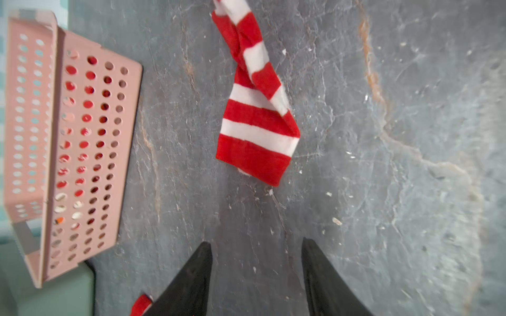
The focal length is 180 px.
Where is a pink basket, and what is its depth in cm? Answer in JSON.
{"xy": [72, 94], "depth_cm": 18.1}
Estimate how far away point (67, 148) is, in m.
0.19
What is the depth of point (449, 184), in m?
0.10
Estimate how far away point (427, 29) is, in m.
0.10
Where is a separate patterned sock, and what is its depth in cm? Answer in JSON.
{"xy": [259, 134], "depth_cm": 14.8}
